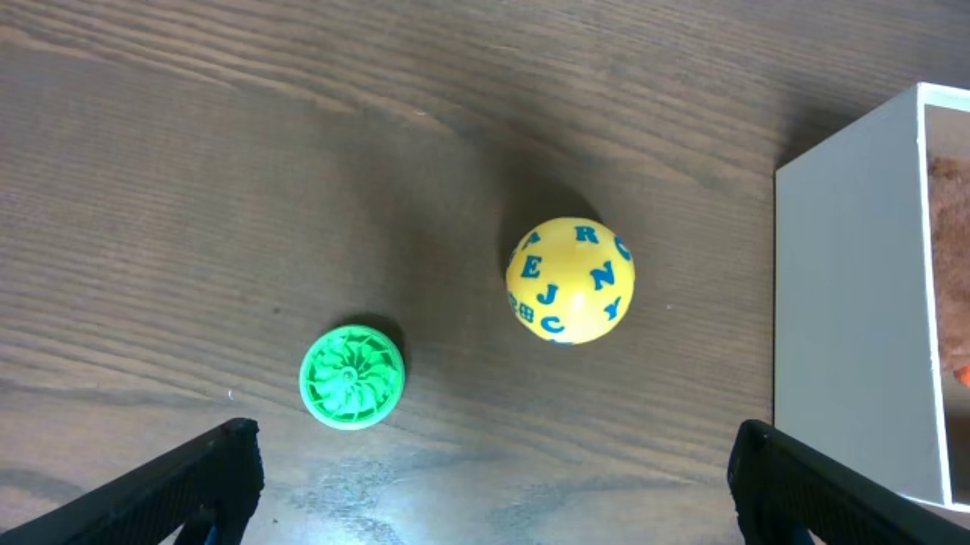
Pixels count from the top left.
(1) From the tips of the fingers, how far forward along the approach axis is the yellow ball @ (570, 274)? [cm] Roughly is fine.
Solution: About 13 centimeters along the axis.
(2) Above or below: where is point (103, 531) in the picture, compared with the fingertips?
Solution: In the picture, point (103, 531) is below the fingertips.
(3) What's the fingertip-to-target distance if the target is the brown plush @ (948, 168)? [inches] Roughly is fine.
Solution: Around 11 inches to the brown plush @ (948, 168).
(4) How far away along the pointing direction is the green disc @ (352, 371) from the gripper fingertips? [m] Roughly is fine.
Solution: 0.13 meters ahead.
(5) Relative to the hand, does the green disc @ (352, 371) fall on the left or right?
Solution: Pretty sure it's left.
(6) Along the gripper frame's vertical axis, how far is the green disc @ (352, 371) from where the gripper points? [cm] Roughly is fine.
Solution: The gripper should go 8 centimeters down.
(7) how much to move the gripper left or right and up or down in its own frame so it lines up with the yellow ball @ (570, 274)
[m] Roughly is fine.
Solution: You'd move 0.04 meters right and 0.03 meters down.
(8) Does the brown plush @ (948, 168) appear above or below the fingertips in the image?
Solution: In the image, the brown plush @ (948, 168) is above the fingertips.
